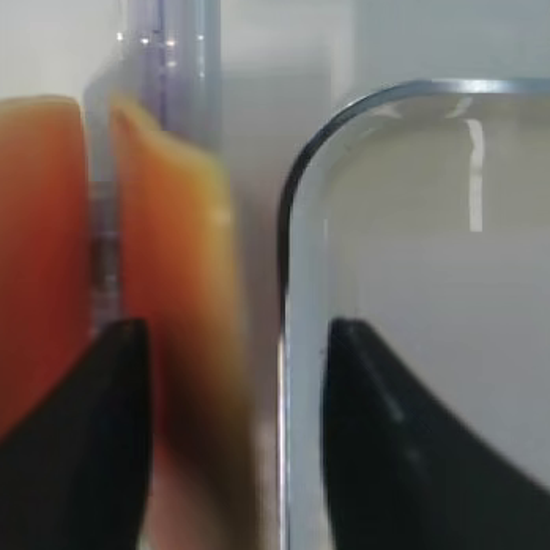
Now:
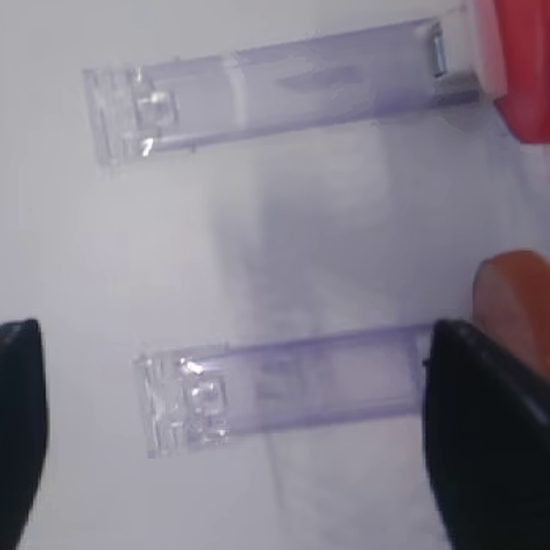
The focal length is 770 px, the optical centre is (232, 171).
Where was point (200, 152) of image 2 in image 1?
out of view
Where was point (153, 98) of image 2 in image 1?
out of view
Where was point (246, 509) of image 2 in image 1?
out of view
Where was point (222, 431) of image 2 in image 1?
out of view
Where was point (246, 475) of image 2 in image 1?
out of view
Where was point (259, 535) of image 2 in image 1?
out of view
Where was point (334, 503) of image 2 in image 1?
out of view
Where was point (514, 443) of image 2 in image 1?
on the gripper
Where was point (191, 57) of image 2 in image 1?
out of view
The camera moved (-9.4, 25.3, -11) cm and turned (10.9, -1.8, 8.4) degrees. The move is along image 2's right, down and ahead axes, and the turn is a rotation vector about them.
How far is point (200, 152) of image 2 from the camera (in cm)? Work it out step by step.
Match in image 1: out of view, so can't triangulate
Estimated depth ≈ 30.3 cm
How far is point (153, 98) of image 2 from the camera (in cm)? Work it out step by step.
Match in image 1: out of view, so can't triangulate
Estimated depth ≈ 30.3 cm
